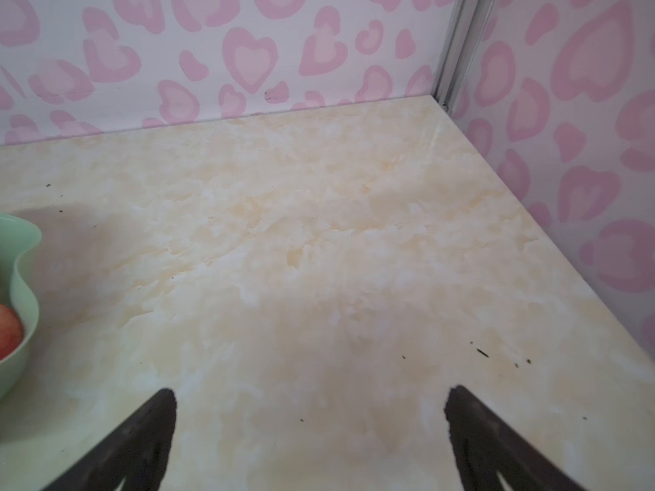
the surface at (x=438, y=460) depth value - 171 mm
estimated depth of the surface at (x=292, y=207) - 289 mm
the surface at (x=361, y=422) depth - 181 mm
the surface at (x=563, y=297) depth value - 238 mm
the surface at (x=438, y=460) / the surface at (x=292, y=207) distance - 224 mm
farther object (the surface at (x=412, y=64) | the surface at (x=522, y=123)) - The surface at (x=412, y=64)
